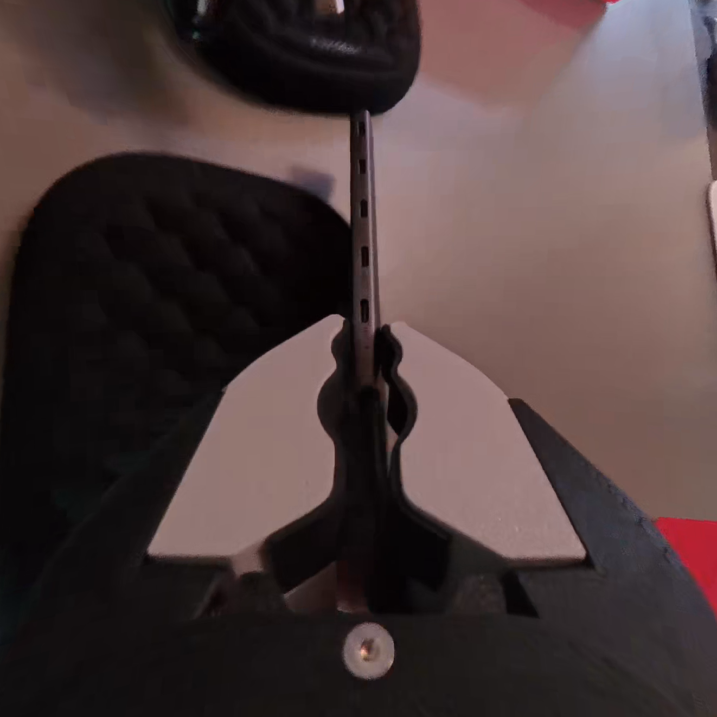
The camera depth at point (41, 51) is 14.8 cm.
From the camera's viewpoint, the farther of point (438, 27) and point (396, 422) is point (438, 27).
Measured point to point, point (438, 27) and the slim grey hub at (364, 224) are 18.5 cm apart.
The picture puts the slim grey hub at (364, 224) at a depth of 15.0 cm.
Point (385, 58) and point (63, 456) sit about 20.9 cm from each other.
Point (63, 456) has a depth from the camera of 12.5 cm.
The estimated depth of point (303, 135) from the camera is 19.7 cm.
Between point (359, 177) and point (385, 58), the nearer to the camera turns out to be point (359, 177).
